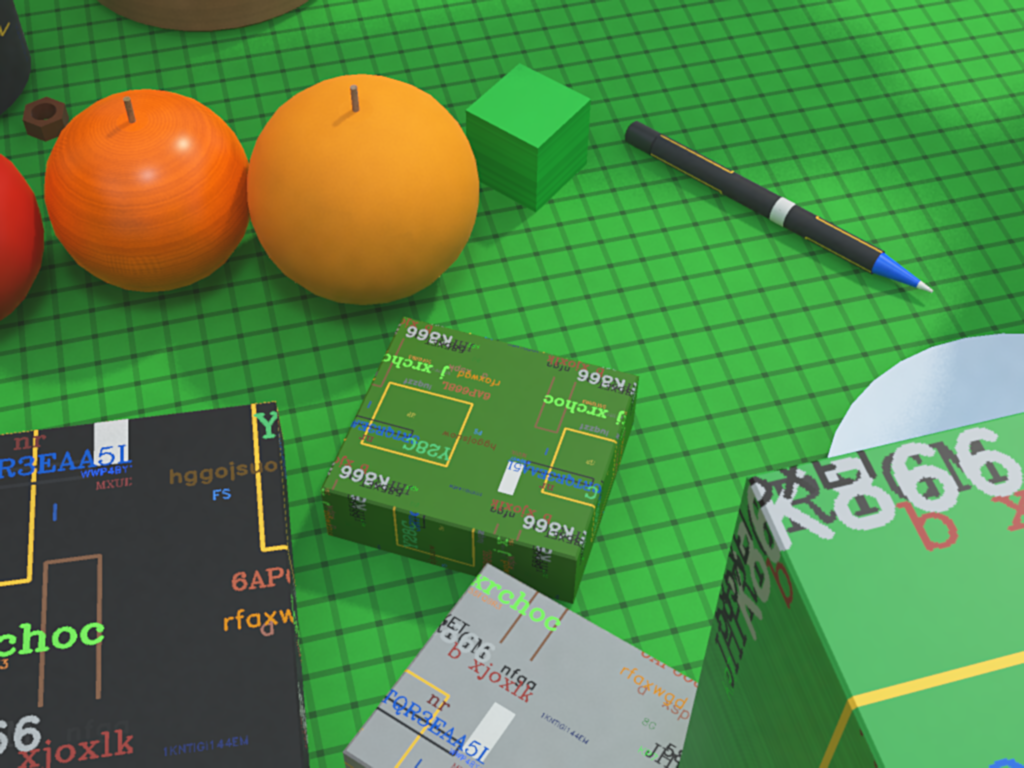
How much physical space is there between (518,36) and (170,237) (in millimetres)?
210

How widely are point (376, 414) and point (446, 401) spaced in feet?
0.078

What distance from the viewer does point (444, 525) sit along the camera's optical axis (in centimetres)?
46.9

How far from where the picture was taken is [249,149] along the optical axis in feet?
2.009

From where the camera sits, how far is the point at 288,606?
0.454 m

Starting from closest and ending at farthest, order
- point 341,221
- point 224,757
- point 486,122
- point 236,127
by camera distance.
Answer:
point 224,757 → point 341,221 → point 486,122 → point 236,127

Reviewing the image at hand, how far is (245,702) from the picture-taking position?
435 millimetres

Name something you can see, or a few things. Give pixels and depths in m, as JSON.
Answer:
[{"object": "cube", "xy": [528, 136], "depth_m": 0.568}, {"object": "box", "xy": [482, 457], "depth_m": 0.483}]

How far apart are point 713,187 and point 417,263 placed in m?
0.141

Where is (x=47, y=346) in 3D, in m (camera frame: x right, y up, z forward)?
(-0.171, 0.014, 0.548)

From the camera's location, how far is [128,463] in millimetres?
486

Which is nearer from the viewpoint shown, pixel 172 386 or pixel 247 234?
pixel 172 386

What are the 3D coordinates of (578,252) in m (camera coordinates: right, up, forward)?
(0.026, 0.051, 0.578)

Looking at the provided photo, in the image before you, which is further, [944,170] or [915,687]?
[944,170]

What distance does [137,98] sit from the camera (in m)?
0.531

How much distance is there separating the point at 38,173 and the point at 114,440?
0.537 feet

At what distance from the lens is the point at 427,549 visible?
0.484m

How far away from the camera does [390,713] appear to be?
428mm
